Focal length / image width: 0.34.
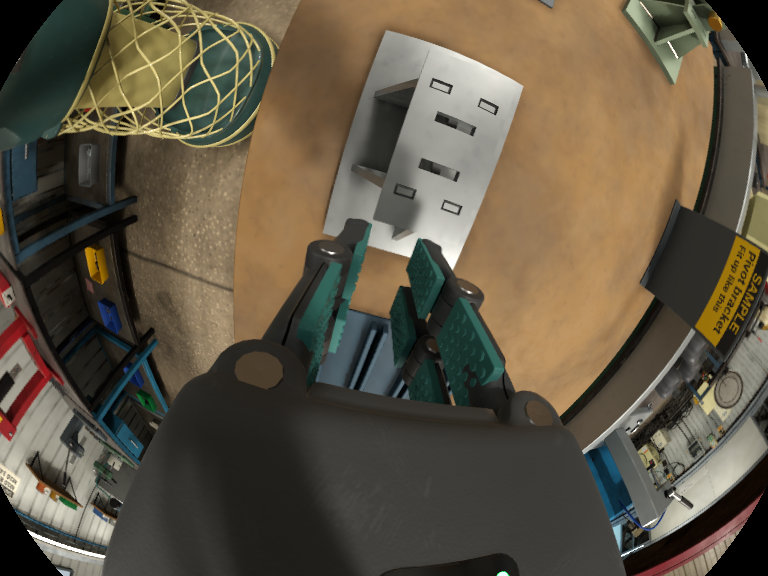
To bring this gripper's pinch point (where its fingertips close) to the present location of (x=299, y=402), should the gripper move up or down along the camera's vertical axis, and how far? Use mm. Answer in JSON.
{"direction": "down", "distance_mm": 17}

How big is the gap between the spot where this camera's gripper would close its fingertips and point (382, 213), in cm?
4.8

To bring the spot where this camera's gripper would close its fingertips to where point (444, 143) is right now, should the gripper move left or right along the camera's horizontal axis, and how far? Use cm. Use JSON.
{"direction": "right", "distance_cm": 3.6}

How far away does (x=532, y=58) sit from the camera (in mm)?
153

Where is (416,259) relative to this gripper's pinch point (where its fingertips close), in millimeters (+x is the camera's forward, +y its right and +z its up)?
(-3, 17, 13)

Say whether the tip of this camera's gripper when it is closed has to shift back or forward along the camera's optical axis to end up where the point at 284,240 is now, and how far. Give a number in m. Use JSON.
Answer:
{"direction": "forward", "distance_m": 0.118}

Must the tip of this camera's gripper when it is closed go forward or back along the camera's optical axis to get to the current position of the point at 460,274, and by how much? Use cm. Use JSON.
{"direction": "forward", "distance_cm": 13.9}

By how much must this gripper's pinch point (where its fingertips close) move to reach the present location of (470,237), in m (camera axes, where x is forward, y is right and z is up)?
(0.119, 0.088, 0.050)

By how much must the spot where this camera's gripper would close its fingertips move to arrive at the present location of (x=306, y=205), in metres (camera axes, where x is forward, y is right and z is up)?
(0.102, -0.072, 0.078)

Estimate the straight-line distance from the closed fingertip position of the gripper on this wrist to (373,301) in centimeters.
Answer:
15.5

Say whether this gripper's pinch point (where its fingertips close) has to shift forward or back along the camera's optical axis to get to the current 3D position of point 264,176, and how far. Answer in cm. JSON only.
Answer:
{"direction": "forward", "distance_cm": 8.6}

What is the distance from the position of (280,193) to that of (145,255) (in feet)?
5.437

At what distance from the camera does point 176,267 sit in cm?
117.7

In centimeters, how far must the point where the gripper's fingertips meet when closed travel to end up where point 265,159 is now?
18.1

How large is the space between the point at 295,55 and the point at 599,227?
1.245 feet

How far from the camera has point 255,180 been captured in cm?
21.6

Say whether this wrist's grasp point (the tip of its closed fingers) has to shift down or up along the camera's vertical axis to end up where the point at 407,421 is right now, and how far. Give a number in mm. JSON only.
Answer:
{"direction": "down", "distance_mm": 21}

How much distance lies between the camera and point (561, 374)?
1.188ft

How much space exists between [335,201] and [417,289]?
0.472ft

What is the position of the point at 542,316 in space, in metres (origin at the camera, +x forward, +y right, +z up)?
(0.299, 0.209, -0.038)
